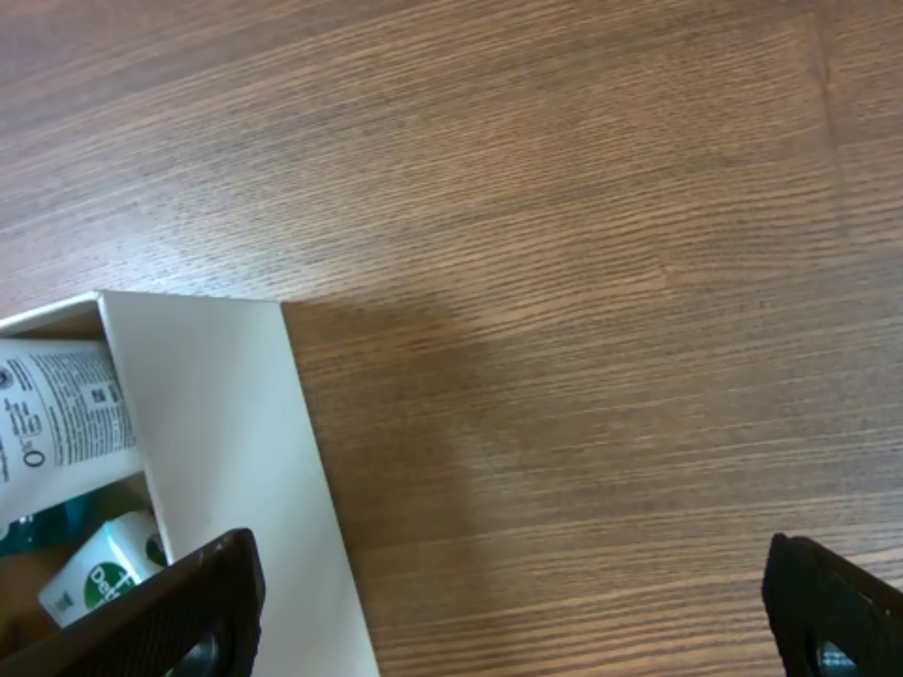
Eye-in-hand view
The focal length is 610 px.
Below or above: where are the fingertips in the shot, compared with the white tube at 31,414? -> In the shot, the fingertips are below the white tube at 31,414.
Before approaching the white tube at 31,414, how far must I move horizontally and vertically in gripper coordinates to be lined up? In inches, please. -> Aligning the claw with the white tube at 31,414 in the end effector's frame takes 5.7 in left and 0.9 in down.
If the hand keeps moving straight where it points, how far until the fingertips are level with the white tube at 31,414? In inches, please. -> For the fingertips to be even with the white tube at 31,414, the arm must advance 3.1 in.
